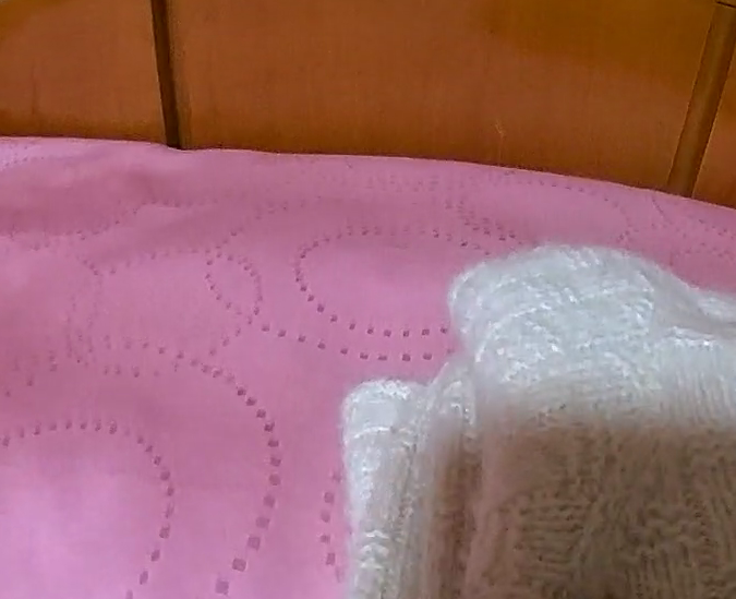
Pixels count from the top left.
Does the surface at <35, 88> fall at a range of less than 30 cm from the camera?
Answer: no
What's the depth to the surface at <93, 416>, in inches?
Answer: It's roughly 9.8 in from the lens.
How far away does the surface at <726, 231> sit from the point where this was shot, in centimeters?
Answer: Roughly 41.3 cm.
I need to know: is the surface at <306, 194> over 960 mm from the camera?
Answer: no
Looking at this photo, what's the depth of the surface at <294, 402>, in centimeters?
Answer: Close to 25.4 cm.
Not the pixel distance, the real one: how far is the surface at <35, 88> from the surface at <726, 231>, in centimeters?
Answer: approx 55.7 cm
